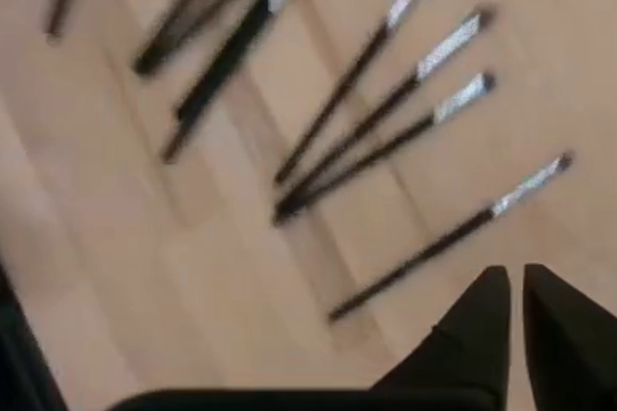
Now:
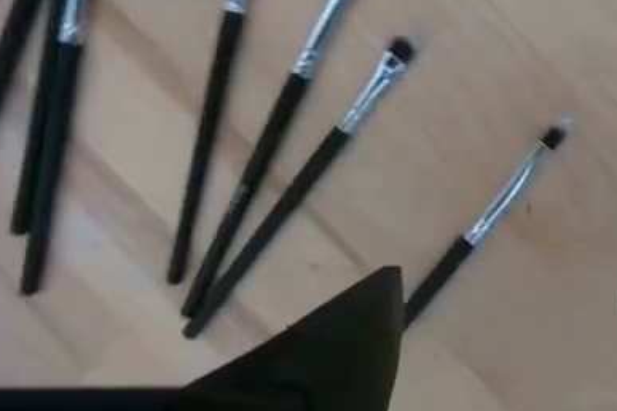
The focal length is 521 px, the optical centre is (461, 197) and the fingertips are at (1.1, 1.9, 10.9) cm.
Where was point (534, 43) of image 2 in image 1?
[571, 101]
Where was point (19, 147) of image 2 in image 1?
[199, 62]
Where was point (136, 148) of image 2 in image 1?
[285, 89]
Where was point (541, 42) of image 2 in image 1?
[575, 101]
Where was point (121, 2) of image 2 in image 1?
out of view
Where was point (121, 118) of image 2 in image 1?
[284, 69]
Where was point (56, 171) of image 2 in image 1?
[218, 84]
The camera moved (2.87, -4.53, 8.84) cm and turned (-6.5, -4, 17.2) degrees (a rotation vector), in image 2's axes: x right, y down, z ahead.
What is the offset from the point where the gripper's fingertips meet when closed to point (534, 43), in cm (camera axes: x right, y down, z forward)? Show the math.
In image 1: (571, 101)
Lens distortion: small
Without the rotation = (571, 101) rotated by (6.5, 4, -17.2) degrees = (569, 2)
Parallax in y = 2 − 43 = -41 px
Pixels from centre = 2 − 197 = -195 px
Depth = (focal length × move down − pixels from centre × move ahead) / parallax = (521 × (-4.53) − (-195) × 8.84) / (-41) = (-2360.13 − (-1723.8)) / (-41) = -636.33 / (-41) = 15.5 cm
Right of the camera = (x − centre x) × depth / focal length = (534 − 461) × 15.5 / 521 = 2.2 cm
Down from the camera = (y − centre y) × depth / focal length = (43 − 197) × 15.5 / 521 = -4.6 cm
Offset = (right, down, depth) − fingertips = (2.2, -4.6, 15.5) − (1.1, 1.9, 10.9) = (1.1, -6.5, 4.6) cm
Between the fingers? no
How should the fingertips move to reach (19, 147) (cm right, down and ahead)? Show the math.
In image 1: (199, 62)
Lens distortion: small
Without the rotation = (199, 62) rotated by (6.5, 4, -17.2) degrees = (200, 83)
Parallax in x = 200 − 19 = 181 px
Pixels from centre = 200 − 461 = -261 px
Depth = (focal length × move right − pixels from centre × move ahead) / parallax = (521 × 2.87 − (-261) × 8.84) / 181 = (1495.27 − (-2307.24)) / 181 = 3802.51 / 181 = 21.0 cm
Right of the camera ≈ -18.0 cm
Down from the camera ≈ -2.0 cm
Offset = (right, down, depth) − fingertips = (-18.0, -2.0, 21.0) − (1.1, 1.9, 10.9) = (-19.1, -3.9, 10.1) cm
Between the fingers? no
